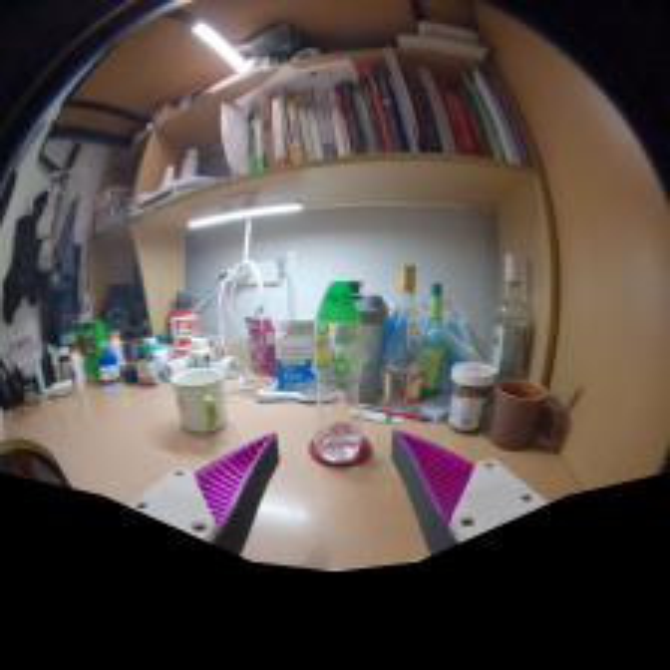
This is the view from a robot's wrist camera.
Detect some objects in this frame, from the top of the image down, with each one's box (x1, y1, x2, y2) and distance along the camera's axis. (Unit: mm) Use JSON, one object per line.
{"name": "book", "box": [284, 93, 305, 165], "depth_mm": 417}
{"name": "book", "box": [272, 93, 290, 165], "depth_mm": 407}
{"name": "clear glass bottle", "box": [491, 254, 532, 380], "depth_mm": 399}
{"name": "liquor bottle with gold cap", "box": [383, 266, 422, 410], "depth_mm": 471}
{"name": "clear plastic bottle", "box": [314, 281, 365, 464], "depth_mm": 299}
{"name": "clear glass bottle", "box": [422, 284, 446, 398], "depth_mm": 509}
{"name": "brown jar with white lid", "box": [449, 362, 497, 431], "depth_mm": 368}
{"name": "white mug", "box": [170, 368, 227, 434], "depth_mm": 354}
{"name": "brown mug", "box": [488, 380, 565, 452], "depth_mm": 296}
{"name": "red round coaster", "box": [308, 437, 374, 467], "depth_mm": 348}

